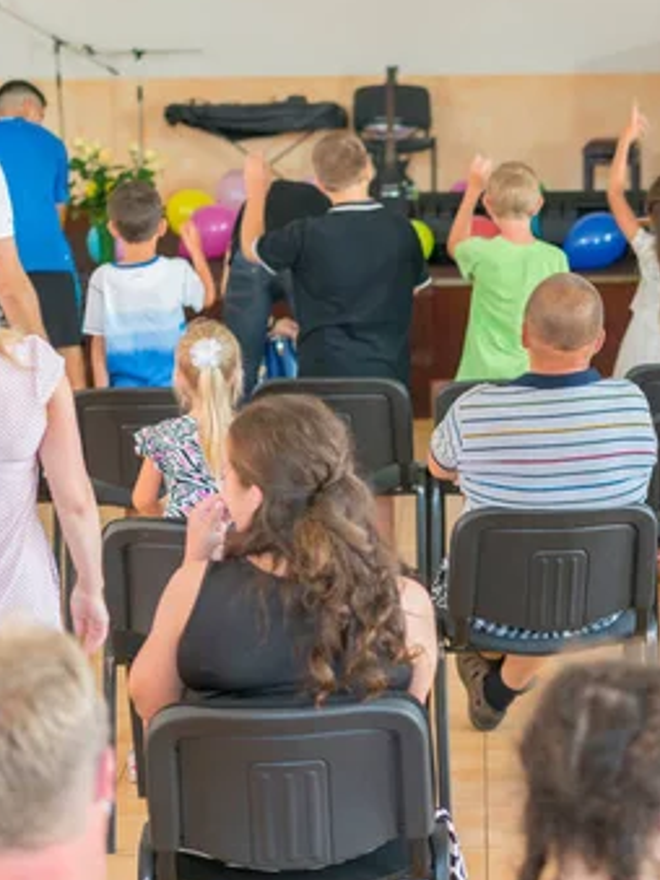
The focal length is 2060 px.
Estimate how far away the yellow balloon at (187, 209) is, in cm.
1237.1
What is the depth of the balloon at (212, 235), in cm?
1107.0
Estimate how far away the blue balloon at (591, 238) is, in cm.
1032.0
